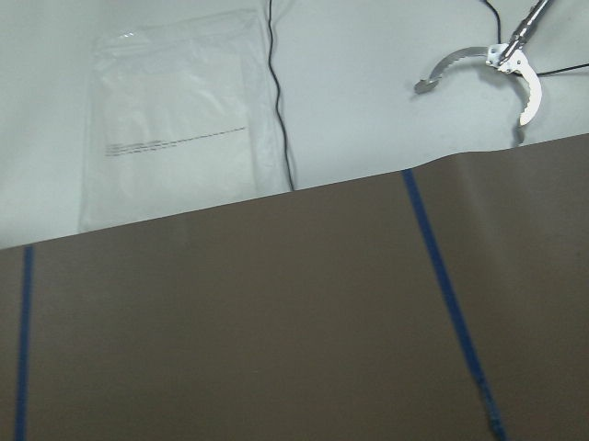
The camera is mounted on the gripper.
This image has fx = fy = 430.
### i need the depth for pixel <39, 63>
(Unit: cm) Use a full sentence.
Seen from the camera, pixel <39, 63> lies at a depth of 69cm.

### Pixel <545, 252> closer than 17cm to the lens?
Nope.

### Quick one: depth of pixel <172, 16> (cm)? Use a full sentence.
Pixel <172, 16> is at a depth of 69cm.

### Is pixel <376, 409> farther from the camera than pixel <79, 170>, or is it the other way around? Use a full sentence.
From the camera's viewpoint, the farther of pixel <376, 409> and pixel <79, 170> is pixel <79, 170>.

